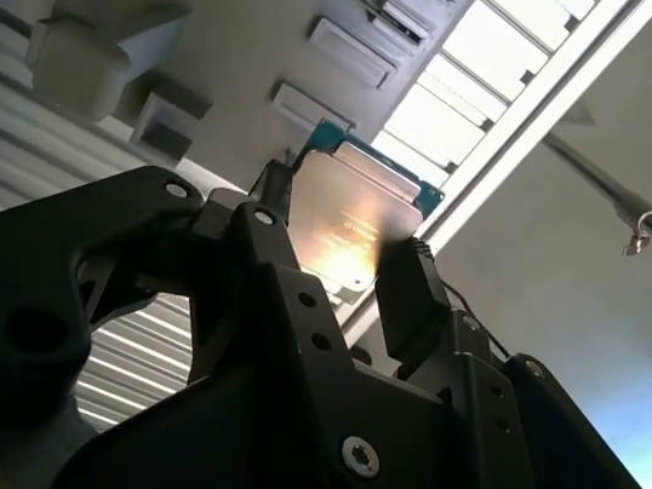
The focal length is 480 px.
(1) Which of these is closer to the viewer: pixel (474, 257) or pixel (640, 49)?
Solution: pixel (640, 49)
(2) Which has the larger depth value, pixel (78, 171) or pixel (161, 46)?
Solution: pixel (78, 171)
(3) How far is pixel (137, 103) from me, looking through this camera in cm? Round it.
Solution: ~33 cm
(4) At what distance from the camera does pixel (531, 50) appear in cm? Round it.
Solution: ~31 cm
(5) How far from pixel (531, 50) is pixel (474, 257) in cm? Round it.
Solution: ~114 cm
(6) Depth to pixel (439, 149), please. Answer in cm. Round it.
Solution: ~35 cm
